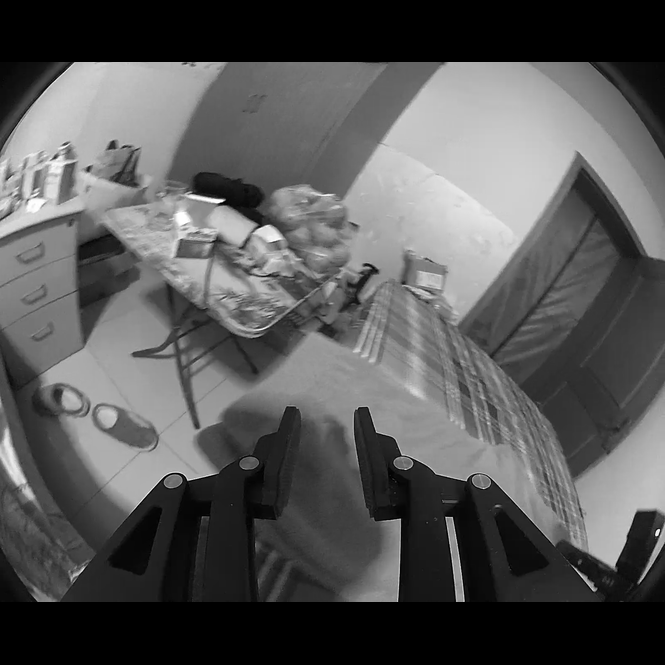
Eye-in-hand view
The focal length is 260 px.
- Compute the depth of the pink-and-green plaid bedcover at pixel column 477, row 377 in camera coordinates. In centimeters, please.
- Its depth is about 45.0 cm.
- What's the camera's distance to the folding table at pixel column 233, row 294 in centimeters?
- That's 46.0 cm.
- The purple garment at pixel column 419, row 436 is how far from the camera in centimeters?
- 21.0 cm from the camera.
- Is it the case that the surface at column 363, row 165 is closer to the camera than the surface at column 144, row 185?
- no
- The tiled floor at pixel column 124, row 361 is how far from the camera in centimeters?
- The tiled floor at pixel column 124, row 361 sits about 76.4 cm away.
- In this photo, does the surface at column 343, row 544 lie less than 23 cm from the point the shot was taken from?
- yes
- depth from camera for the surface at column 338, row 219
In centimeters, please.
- The camera is 68.3 cm from the surface at column 338, row 219.
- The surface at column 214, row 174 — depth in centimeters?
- Its depth is about 54.8 cm.
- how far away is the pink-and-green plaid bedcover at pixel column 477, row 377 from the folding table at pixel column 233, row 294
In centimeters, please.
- Straight line: 50.6 cm.
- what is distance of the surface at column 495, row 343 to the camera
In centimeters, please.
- It's roughly 157.6 cm from the lens.
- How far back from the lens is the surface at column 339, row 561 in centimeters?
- 10.1 cm or so.
